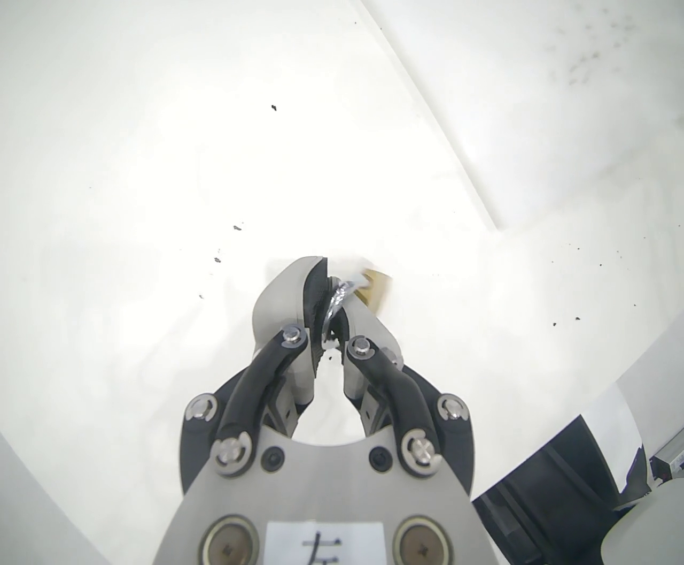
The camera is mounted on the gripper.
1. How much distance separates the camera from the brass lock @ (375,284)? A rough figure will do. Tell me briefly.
Looks like 16 centimetres.
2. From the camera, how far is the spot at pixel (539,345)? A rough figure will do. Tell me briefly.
I'd say 18 centimetres.
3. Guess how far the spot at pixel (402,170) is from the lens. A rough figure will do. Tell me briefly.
Around 16 centimetres.
